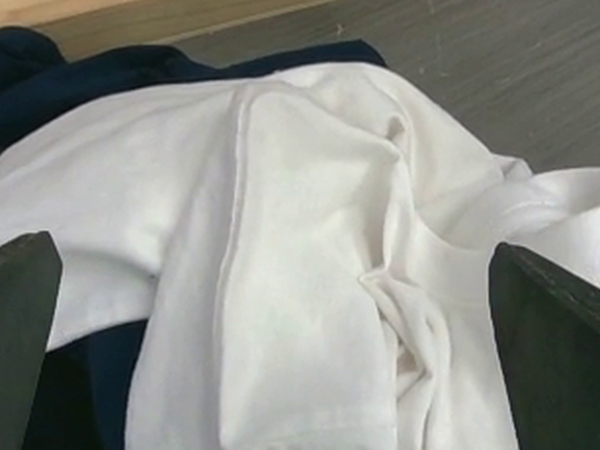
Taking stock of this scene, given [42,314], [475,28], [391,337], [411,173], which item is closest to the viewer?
[42,314]

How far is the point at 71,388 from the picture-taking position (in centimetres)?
33.5

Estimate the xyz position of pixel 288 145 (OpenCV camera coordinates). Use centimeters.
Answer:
(-0.4, -2.9, 28.3)

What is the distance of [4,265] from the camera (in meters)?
0.12

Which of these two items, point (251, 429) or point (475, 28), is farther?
point (475, 28)

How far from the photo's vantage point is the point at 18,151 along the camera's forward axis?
1.173 ft

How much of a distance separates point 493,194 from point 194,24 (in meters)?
0.33

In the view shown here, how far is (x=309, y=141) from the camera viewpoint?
285 mm

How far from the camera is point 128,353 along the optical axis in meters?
0.29

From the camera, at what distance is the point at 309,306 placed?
260 millimetres

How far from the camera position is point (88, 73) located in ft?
1.46

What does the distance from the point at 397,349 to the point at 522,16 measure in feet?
1.55

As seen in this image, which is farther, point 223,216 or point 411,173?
point 411,173

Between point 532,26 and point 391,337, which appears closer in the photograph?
point 391,337

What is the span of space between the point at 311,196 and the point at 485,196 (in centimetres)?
6.8

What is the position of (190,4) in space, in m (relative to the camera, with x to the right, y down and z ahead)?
(-0.078, -0.158, 0.538)

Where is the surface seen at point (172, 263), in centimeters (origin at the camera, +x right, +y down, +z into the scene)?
(-4.6, 1.3, 27.6)

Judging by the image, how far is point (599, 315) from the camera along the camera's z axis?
0.348 ft

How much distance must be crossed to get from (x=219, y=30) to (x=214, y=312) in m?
0.37

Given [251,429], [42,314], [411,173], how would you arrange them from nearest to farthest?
[42,314] < [251,429] < [411,173]

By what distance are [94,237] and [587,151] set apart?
1.392 feet

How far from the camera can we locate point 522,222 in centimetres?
27.5

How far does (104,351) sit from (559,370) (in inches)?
8.12
